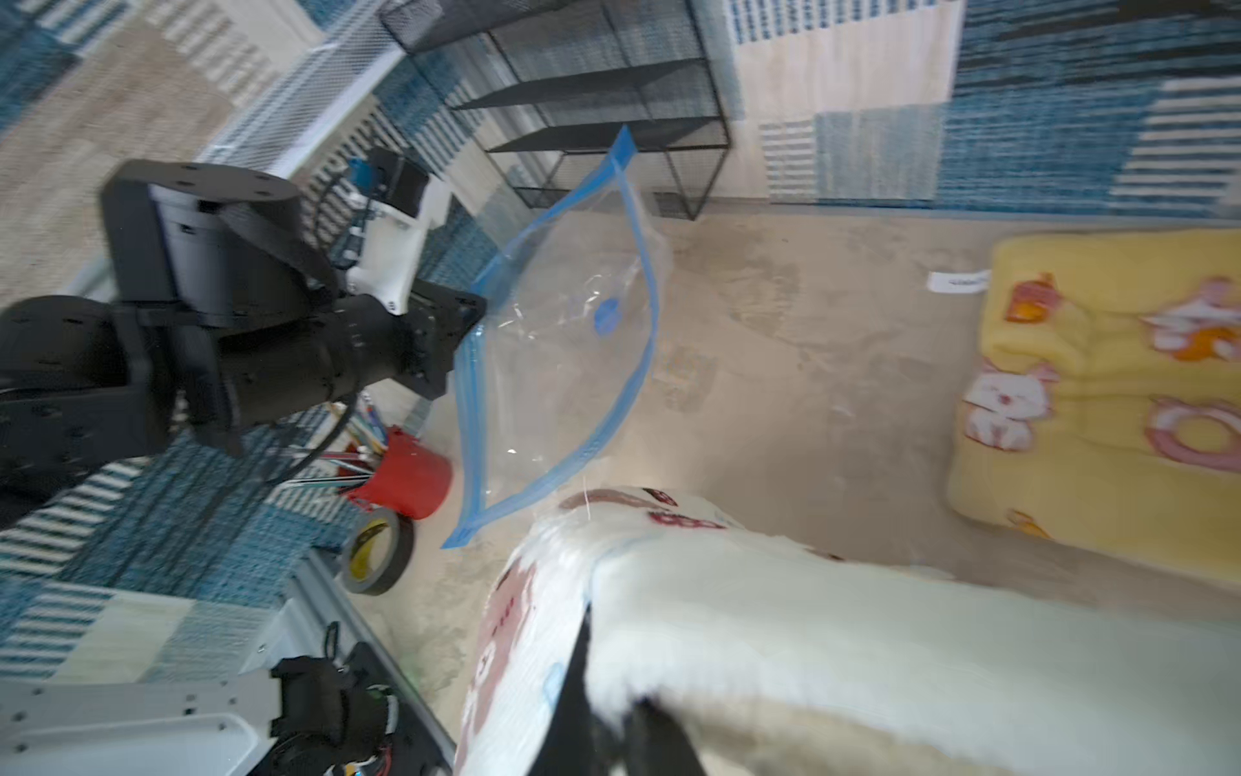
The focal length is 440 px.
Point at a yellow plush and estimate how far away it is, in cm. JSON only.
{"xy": [1096, 459], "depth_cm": 30.8}
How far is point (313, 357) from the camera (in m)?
0.252
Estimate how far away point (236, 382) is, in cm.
22.2
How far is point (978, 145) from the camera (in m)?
0.448
